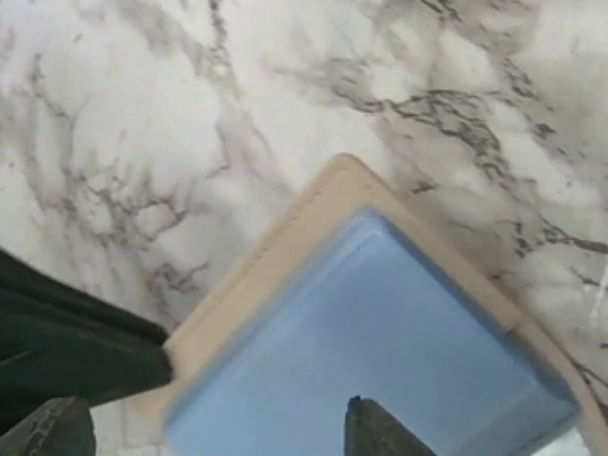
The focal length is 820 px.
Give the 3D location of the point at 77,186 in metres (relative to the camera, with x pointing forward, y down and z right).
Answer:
(0.354, -0.018, -0.099)

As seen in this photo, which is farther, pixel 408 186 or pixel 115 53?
pixel 115 53

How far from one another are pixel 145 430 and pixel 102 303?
9.5 cm

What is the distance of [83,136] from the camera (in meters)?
0.35

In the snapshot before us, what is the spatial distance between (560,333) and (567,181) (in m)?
0.04

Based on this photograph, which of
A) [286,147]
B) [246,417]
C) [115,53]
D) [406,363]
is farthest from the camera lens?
[115,53]

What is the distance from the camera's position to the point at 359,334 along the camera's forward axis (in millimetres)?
195

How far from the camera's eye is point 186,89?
310 millimetres

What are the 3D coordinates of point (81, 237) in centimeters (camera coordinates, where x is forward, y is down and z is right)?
(34.7, 0.4, -9.6)

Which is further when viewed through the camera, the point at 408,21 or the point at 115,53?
the point at 115,53

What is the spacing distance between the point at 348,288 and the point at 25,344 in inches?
3.55

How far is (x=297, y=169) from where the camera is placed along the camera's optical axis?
0.26m

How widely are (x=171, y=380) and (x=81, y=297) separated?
0.112 feet

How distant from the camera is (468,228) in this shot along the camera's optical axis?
21.8 cm

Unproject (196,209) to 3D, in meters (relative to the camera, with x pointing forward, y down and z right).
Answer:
(0.296, -0.006, -0.040)

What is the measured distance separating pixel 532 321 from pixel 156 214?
160 mm

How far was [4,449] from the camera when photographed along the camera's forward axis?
10.8 cm

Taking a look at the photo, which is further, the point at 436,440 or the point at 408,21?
the point at 408,21

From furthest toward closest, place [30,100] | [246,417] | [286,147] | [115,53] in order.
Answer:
[30,100], [115,53], [286,147], [246,417]

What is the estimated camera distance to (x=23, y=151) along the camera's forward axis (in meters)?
0.39

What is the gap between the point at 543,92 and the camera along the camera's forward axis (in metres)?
0.21

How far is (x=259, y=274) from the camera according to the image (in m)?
0.21

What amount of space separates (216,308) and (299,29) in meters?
0.10
